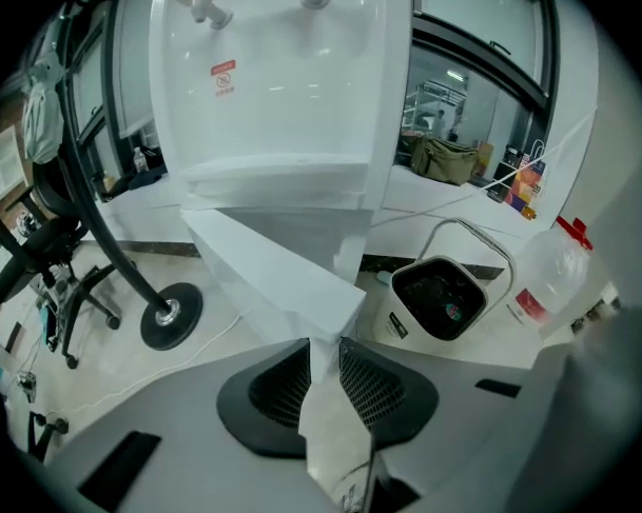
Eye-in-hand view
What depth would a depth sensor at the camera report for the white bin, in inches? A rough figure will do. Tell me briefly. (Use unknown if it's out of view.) About 15 in from the camera.
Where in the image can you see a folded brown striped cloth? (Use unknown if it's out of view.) unknown
